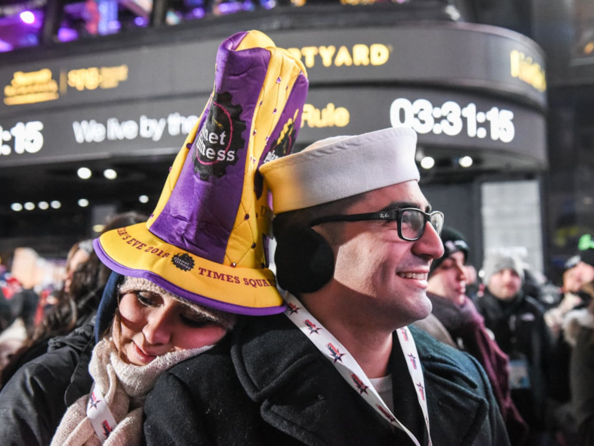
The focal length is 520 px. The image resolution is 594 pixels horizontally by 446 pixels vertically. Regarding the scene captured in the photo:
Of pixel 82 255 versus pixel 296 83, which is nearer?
pixel 296 83

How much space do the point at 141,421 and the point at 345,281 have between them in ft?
2.11

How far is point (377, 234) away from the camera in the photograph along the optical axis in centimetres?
135

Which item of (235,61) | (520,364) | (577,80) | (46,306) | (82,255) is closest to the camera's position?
(235,61)

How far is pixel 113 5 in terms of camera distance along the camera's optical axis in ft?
20.9

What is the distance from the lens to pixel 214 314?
4.47 ft

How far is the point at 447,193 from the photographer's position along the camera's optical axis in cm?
680

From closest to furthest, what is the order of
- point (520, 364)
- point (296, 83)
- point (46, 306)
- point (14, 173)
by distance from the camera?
point (296, 83) < point (520, 364) < point (46, 306) < point (14, 173)

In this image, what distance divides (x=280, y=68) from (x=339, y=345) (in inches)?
30.2

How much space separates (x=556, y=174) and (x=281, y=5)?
4973 millimetres

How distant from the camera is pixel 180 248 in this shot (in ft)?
4.49

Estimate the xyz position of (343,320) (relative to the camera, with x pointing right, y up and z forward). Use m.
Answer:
(0.13, -0.27, 1.41)

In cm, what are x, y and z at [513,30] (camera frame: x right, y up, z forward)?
(323, 288, 772)

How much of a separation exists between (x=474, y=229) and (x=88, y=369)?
611 cm

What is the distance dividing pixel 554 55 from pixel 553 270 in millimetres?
3104

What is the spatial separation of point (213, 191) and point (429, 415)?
85 centimetres

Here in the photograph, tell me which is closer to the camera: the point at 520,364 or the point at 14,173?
the point at 520,364

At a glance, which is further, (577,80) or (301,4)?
(577,80)

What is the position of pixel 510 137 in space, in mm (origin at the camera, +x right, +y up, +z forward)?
(2056, 824, 4984)

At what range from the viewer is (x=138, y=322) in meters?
1.38

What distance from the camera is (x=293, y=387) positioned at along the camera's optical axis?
1.32m

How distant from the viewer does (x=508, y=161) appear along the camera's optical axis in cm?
529

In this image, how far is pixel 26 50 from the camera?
561 centimetres
